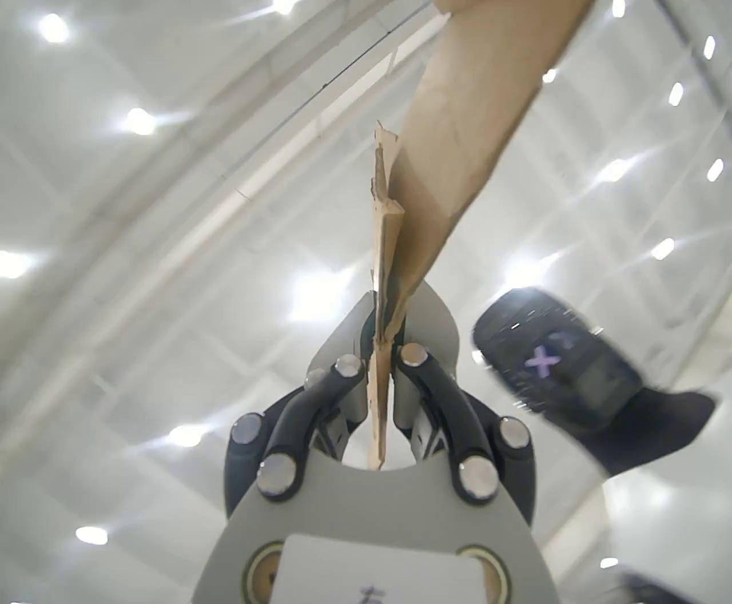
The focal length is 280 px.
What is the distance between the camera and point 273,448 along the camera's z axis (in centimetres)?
6.3

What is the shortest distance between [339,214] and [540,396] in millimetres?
3160

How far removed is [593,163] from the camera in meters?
3.17

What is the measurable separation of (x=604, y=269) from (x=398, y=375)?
4.21 meters

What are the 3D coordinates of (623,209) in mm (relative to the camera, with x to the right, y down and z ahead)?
(2961, -981, 3267)

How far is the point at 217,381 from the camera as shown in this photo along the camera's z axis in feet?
10.10

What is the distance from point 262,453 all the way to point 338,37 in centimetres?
430.5

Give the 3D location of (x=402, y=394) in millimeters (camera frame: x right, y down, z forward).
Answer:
(8, 35, 90)

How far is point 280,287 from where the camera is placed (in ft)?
10.50

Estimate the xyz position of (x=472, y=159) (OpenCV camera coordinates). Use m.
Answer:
(0.026, -0.035, 0.074)

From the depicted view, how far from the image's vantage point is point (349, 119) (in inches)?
129.27

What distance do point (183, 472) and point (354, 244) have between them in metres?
3.39

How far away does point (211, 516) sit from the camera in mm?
3032

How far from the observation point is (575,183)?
3.17 meters

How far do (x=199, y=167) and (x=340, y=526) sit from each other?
12.365 feet

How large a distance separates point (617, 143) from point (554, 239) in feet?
4.71

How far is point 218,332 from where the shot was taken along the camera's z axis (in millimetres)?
3086

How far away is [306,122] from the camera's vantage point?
118.58 inches
